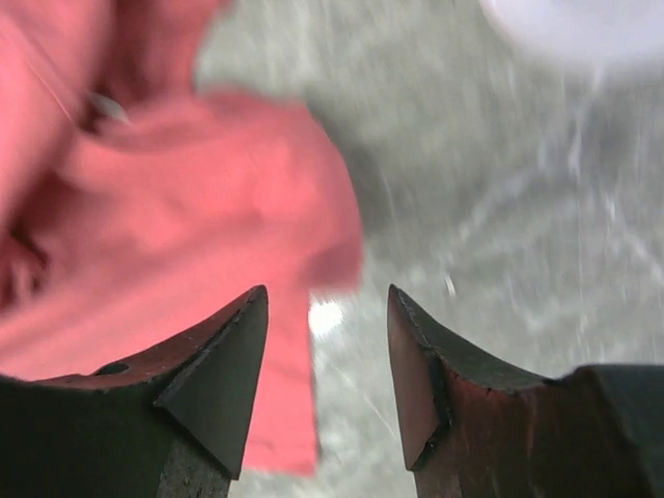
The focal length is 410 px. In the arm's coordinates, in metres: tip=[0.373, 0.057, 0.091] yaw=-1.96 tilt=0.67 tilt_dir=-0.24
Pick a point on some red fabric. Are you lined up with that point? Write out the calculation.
Red fabric: pixel (146, 220)
Where the gripper would land if it went straight down: (345, 256)
Error right in the image: about -0.110 m
Error up in the image: about 0.016 m
Image right, in the arm's axes = (cos(yaw), sin(yaw)) = (cos(-1.96), sin(-1.96)) = (-0.379, -0.925)
Image up, in the arm's axes = (-sin(yaw), cos(yaw)) = (0.925, -0.379)
Move = error right * image right + error up * image up = -0.110 * (-0.379, -0.925) + 0.016 * (0.925, -0.379) = (0.056, 0.096) m
New position = tip + move = (0.373, 0.057) + (0.056, 0.096) = (0.429, 0.153) m
Length of the move = sqrt(0.056^2 + 0.096^2) = 0.111 m
Lined up (within 0.02 m)? 0.111 >= 0.02, so no
